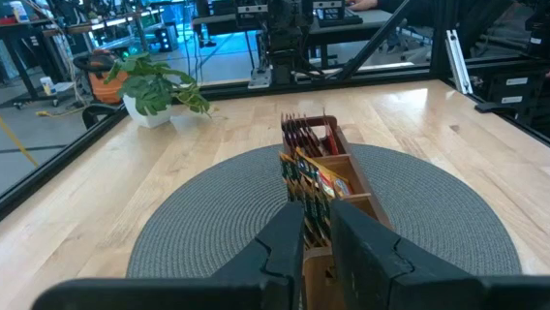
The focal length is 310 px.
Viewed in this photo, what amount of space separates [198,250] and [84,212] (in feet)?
0.61

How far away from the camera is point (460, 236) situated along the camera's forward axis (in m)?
0.29

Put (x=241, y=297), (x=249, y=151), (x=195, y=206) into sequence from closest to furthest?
(x=241, y=297) → (x=195, y=206) → (x=249, y=151)

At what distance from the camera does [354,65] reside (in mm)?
736

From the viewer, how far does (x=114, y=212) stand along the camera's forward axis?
0.39 m

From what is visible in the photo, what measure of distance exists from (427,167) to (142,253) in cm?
34.7

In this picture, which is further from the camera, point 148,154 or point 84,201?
point 148,154

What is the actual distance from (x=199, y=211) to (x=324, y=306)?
19.4 cm

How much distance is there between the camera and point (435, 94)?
0.64 meters

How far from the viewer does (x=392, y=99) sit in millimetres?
639

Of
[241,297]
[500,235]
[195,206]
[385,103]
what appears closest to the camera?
[241,297]

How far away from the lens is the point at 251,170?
442 millimetres

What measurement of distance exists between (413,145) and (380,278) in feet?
1.42

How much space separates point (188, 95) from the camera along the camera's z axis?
2.060ft

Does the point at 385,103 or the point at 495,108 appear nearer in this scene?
the point at 495,108

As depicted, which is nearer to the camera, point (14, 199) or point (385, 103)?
point (14, 199)

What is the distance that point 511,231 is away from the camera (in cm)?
29.1

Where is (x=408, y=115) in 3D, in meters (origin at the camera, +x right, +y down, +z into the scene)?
(0.240, -0.071, 0.555)

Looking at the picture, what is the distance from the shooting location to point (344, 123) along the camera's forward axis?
551 millimetres

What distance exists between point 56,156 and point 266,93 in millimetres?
436

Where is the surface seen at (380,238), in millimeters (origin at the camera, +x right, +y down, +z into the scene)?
(25, 20, 74)

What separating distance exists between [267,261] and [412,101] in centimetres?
63.1

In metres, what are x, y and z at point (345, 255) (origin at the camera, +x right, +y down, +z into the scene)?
(0.019, 0.027, 0.085)
